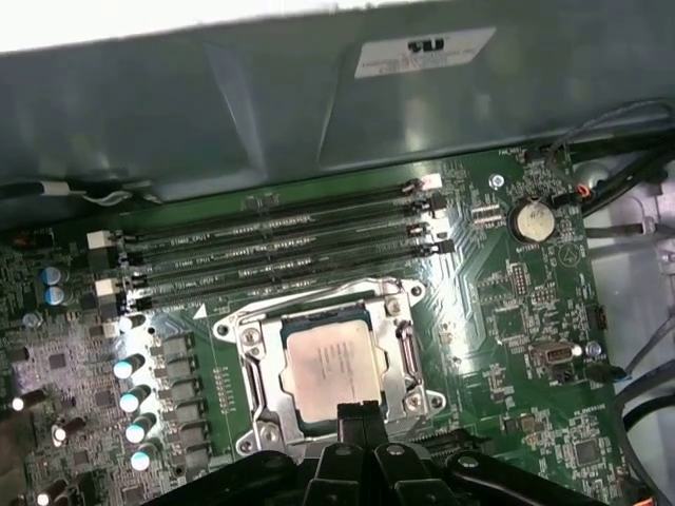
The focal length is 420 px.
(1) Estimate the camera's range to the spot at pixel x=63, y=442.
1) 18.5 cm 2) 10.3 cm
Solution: 1
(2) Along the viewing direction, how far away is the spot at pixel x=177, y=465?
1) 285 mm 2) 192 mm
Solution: 2
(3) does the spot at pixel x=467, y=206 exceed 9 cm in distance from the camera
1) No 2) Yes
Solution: 2
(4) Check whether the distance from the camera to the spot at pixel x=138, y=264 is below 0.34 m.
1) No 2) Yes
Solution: 2
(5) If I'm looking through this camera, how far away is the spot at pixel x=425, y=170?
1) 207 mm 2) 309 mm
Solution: 1
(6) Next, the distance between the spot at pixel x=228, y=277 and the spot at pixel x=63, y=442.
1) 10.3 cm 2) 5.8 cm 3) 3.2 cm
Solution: 1
